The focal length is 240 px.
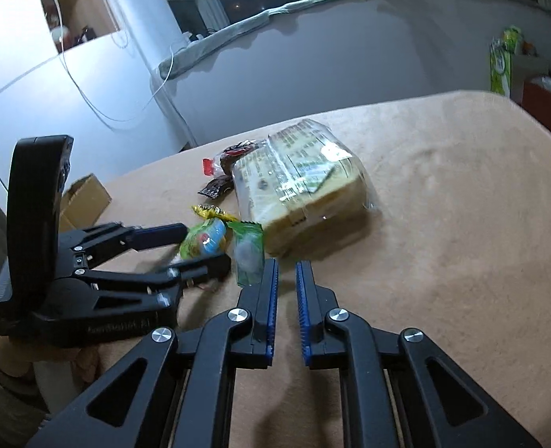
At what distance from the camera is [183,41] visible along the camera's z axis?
2.600ft

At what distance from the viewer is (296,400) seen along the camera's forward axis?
0.097 m

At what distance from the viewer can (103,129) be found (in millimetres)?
520

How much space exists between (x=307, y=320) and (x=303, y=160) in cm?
11.9

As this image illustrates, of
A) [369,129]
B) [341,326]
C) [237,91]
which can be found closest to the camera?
[341,326]

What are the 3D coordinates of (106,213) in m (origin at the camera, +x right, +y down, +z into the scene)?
(-0.295, -0.012, 0.355)

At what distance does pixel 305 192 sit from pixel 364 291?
0.231ft

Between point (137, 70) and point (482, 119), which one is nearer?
point (482, 119)

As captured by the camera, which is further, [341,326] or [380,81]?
[380,81]

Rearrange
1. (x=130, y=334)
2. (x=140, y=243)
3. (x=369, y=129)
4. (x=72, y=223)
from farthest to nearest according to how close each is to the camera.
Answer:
(x=72, y=223)
(x=369, y=129)
(x=140, y=243)
(x=130, y=334)

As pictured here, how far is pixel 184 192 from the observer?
0.936 ft

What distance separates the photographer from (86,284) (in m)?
0.104

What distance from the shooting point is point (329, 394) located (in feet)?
0.309

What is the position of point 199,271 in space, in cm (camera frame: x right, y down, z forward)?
(-4.8, 3.0, 14.8)

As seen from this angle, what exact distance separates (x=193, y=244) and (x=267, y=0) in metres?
1.501

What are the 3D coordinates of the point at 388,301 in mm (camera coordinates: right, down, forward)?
(59, 42, 116)

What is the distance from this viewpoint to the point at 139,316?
0.102m

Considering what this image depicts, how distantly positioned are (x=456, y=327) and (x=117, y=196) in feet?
1.618

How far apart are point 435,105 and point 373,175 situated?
155 millimetres

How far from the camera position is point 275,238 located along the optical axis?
15.6 centimetres

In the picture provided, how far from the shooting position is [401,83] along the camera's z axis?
56.4 cm

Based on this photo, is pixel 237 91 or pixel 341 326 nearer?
pixel 341 326

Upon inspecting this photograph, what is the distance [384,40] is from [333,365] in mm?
741
